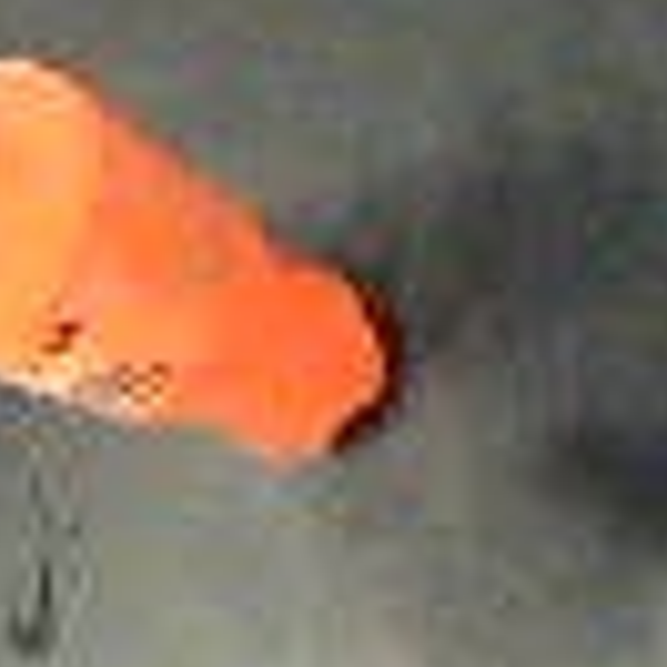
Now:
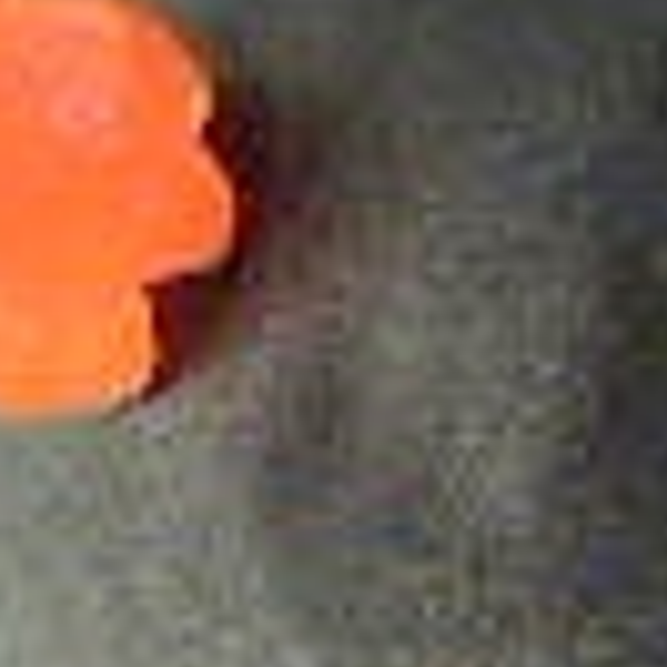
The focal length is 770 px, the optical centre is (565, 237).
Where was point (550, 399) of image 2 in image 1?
[520, 456]
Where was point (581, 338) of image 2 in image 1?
[531, 436]
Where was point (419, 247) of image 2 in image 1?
[467, 399]
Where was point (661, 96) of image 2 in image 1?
[562, 354]
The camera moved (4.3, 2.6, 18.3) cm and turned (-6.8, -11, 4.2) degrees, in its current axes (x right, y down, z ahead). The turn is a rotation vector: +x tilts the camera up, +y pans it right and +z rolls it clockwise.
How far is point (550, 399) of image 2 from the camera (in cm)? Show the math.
In image 1: (520, 456)
Lens distortion: small
Corrected for the turn = (520, 456) rotated by (6.8, 11, -4.2) degrees = (680, 359)
Shift in x = 680 - 550 = 130 px
Pixels from centre = 680 - 565 = 115 px
Depth = (focal length · move right - pixels from centre · move ahead) / shift = (770 · 4.3 - 115 · 18.3) / 130 = (3311 - 2104.5) / 130 = 1206.5 / 130 = 9.3 cm
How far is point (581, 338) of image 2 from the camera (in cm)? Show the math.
In image 1: (531, 436)
Lens distortion: small
Corrected for the turn = (531, 436) rotated by (6.8, 11, -4.2) degrees = (690, 339)
Shift in x = 690 - 581 = 109 px
Pixels from centre = 690 - 565 = 125 px
Depth = (focal length · move right - pixels from centre · move ahead) / shift = (770 · 4.3 - 125 · 18.3) / 109 = (3311 - 2287.5) / 109 = 1023.5 / 109 = 9.4 cm
